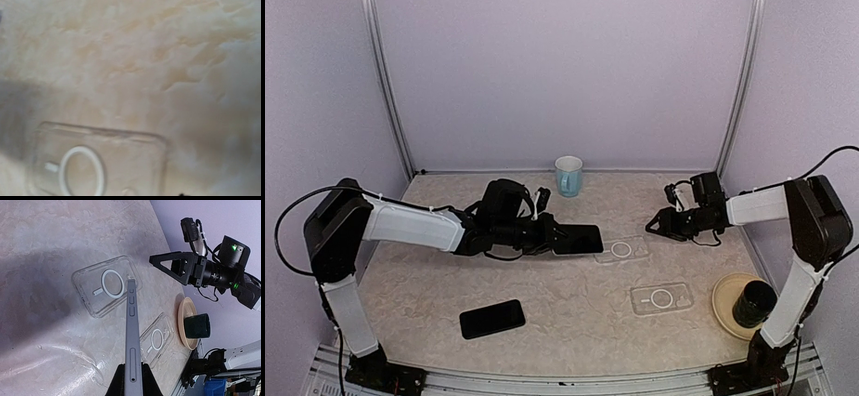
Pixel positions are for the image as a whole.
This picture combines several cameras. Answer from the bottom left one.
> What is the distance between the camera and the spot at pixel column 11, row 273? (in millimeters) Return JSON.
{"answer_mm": 133}
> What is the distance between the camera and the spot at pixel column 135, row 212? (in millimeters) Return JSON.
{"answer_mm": 404}
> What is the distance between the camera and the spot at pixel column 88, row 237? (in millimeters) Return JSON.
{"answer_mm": 241}
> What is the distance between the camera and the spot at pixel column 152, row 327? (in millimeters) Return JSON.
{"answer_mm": 337}
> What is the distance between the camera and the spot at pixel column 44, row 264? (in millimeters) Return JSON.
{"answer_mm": 170}
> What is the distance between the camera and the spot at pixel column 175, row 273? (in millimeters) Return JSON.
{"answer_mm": 273}
